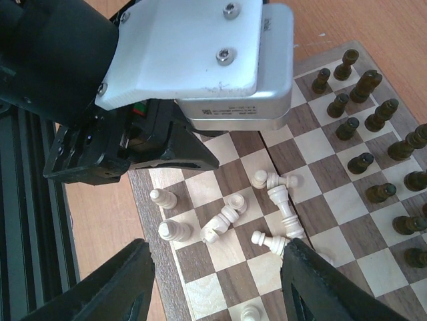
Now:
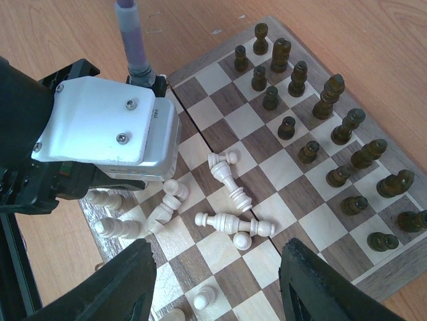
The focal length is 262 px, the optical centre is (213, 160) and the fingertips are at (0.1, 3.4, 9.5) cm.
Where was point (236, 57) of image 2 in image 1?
[317, 78]
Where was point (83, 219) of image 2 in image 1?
[132, 209]
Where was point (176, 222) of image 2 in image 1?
[229, 235]
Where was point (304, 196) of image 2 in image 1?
[366, 236]
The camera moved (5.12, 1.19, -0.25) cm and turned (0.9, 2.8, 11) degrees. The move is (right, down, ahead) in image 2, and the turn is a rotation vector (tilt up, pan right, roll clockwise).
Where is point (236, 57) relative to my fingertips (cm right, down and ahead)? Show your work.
Match in image 1: (317, 78)
Lens distortion: small
Corrected for the turn = (317, 78) rotated by (-0.9, -2.8, -11) degrees = (285, 67)
Parallax in x = 285 - 236 = 49 px
Pixels from centre = 285 - 213 = 72 px
Depth = (focal length × move right - pixels from centre × move ahead) / parallax = (262 × 5.12 - 72 × (-0.25)) / 49 = (1341.44 - (-18)) / 49 = 1359.44 / 49 = 27.7 cm
Right of the camera = (x - centre x) × depth / focal length = (236 - 213) × 27.7 / 262 = 2.4 cm
Down from the camera = (y - centre y) × depth / focal length = (57 - 160) × 27.7 / 262 = -10.9 cm
Offset = (right, down, depth) - fingertips = (2.4, -10.9, 27.7) - (0.1, 3.4, 9.5) = (2.3, -14.3, 18.2) cm
If I closed now, would that point be between the fingertips? no
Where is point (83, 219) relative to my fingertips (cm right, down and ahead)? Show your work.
Match in image 1: (132, 209)
Lens distortion: small
Corrected for the turn = (132, 209) rotated by (-0.9, -2.8, -11) degrees = (129, 230)
Parallax in x = 129 - 83 = 46 px
Pixels from centre = 129 - 213 = -84 px
Depth = (focal length × move right - pixels from centre × move ahead) / parallax = (262 × 5.12 - (-84) × (-0.25)) / 46 = (1341.44 - 21) / 46 = 1320.44 / 46 = 28.7 cm
Right of the camera ≈ -14.4 cm
Down from the camera ≈ 6.6 cm
Offset = (right, down, depth) - fingertips = (-14.4, 6.6, 28.7) - (0.1, 3.4, 9.5) = (-14.5, 3.2, 19.2) cm
If I closed now, would that point be between the fingertips? no
